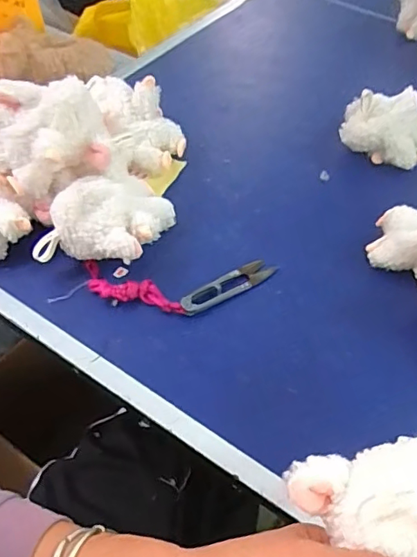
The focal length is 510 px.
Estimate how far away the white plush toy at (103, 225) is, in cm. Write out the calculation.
Edge pixels: (50, 217), (175, 220)
True size ≈ 11.7 cm
Apparent size = sqrt((175 - 50)^2 + (220 - 217)^2) = 125 px
Distance = focal length * true size / apparent size = 510 * 11.7 / 125 = 47.7 cm
